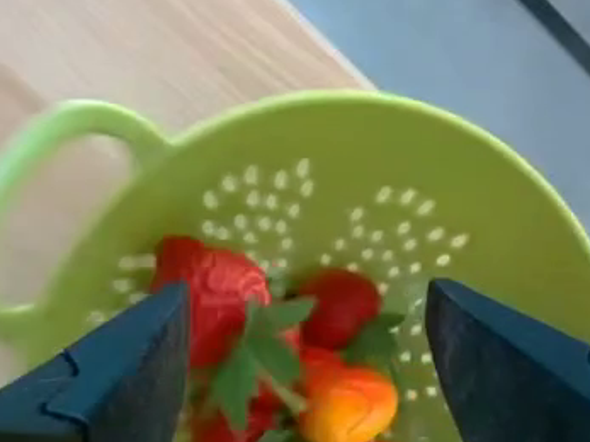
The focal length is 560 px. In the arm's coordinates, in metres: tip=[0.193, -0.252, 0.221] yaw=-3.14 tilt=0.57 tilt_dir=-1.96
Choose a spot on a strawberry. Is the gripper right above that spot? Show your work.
Strawberry: at (213, 296)
Going straight down, the gripper lands at: (267, 310)
Offset right in the image ≈ -0.015 m
Offset up in the image ≈ 0.003 m
Image right, in the arm's axes = (cos(yaw), sin(yaw)) = (cos(-3.14), sin(-3.14)) = (-1.000, -0.002)
Image up, in the arm's axes = (-sin(yaw), cos(yaw)) = (0.002, -1.000)
Move = offset right × image right + offset up × image up = -0.015 × (-1.000, -0.002) + 0.003 × (0.002, -1.000) = (0.015, -0.003) m
Target = tip + move = (0.193, -0.252) + (0.015, -0.003) = (0.208, -0.255) m
Distance to move = √(0.015² + (-0.003)²) = 0.015 m
Lined up (within 0.02 m)? 0.015 < 0.02, so yes
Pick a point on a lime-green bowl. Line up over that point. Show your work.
Lime-green bowl: at (497, 237)
Going straight down, the gripper lands at: (267, 310)
Offset right in the image ≈ 0.066 m
Offset up in the image ≈ 0.021 m
Image right, in the arm's axes = (cos(yaw), sin(yaw)) = (cos(-3.14), sin(-3.14)) = (-1.000, -0.002)
Image up, in the arm's axes = (-sin(yaw), cos(yaw)) = (0.002, -1.000)
Move = offset right × image right + offset up × image up = 0.066 × (-1.000, -0.002) + 0.021 × (0.002, -1.000) = (-0.066, -0.021) m
Target = tip + move = (0.193, -0.252) + (-0.066, -0.021) = (0.127, -0.273) m
Distance to move = √((-0.066)² + (-0.021)²) = 0.069 m
Lined up before the move (within 0.02 m)? 0.069 ≥ 0.02, so no
